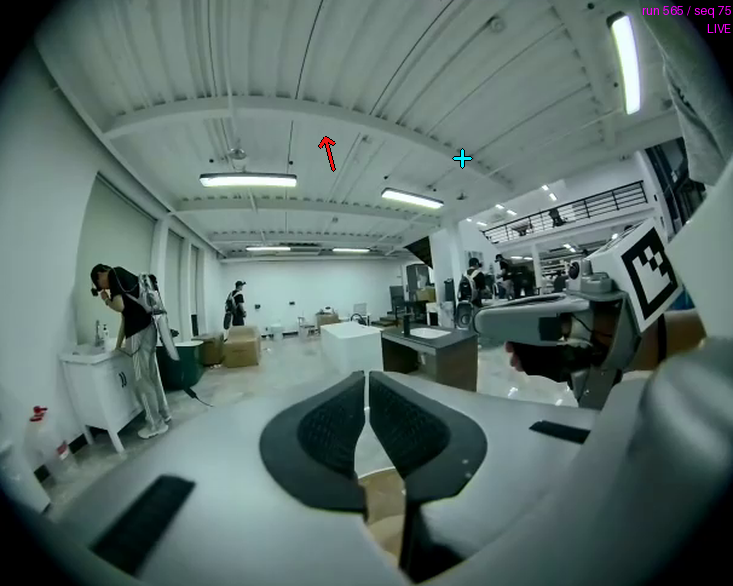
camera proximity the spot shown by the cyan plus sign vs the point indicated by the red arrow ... The point indicated by the red arrow
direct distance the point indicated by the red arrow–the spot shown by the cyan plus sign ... 1.8 m
